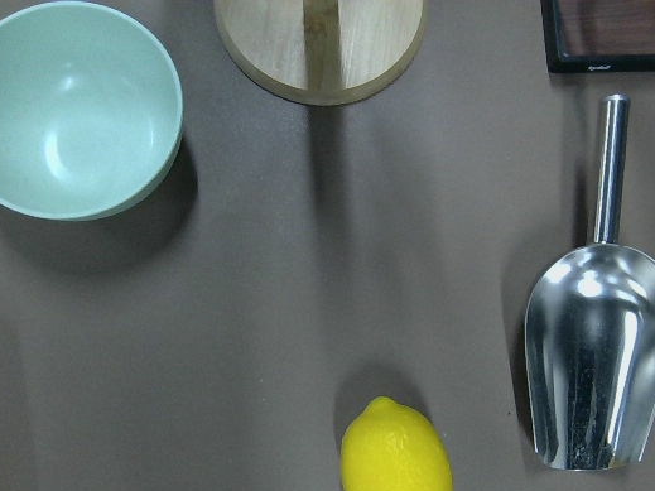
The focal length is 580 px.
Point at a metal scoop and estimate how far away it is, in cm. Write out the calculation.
Location: (601, 321)
Endpoints: (601, 163), (601, 468)
Apparent size = 468 - 163 = 305 px
Actual size ≈ 19.4 cm
Depth = focal length · actual size / apparent size = 580 · 19.4 / 305 = 36.9 cm
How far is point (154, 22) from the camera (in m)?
0.410
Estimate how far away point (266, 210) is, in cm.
39.7
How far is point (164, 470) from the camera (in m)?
0.371
